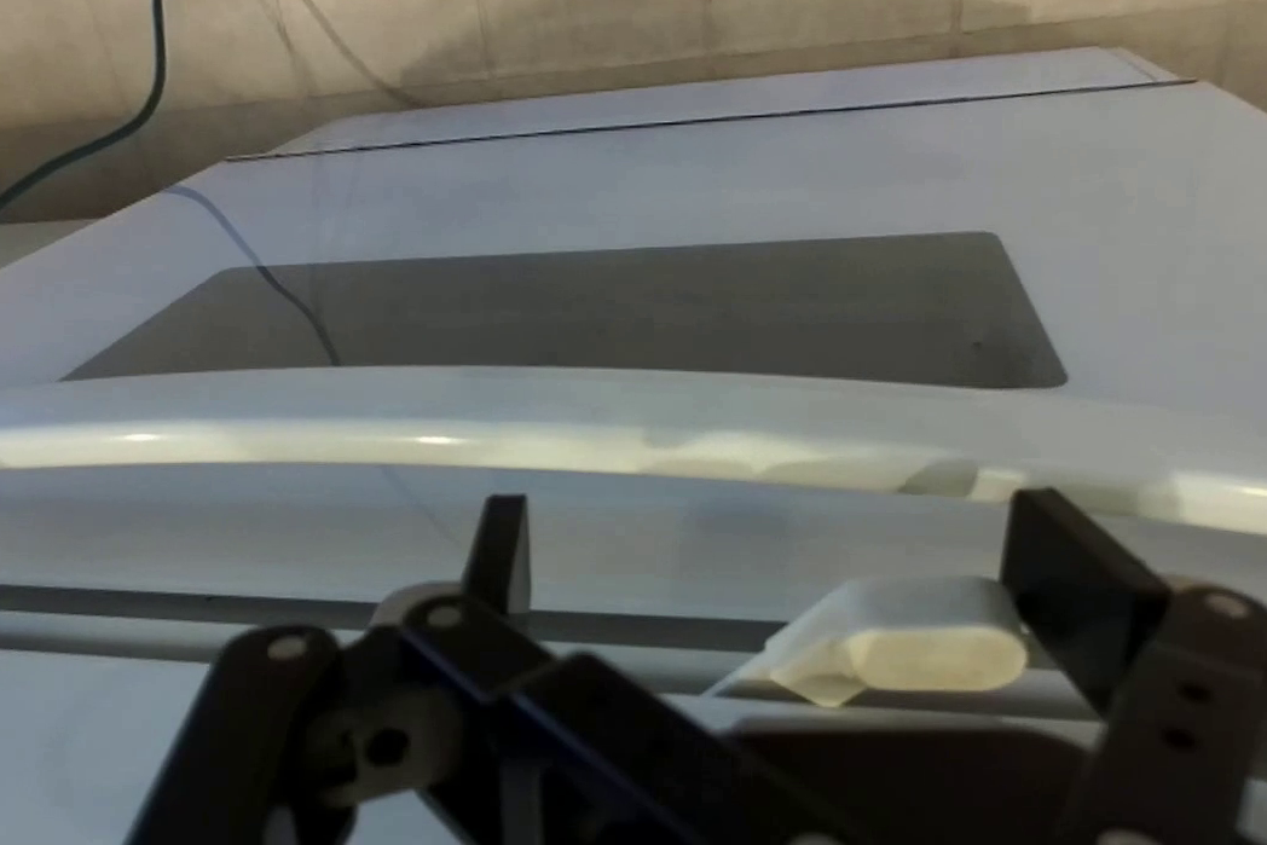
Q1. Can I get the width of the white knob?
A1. approx. 2.0 centimetres

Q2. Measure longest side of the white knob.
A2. approx. 5.0 centimetres

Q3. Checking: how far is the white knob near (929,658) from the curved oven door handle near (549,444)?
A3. approx. 9.2 centimetres

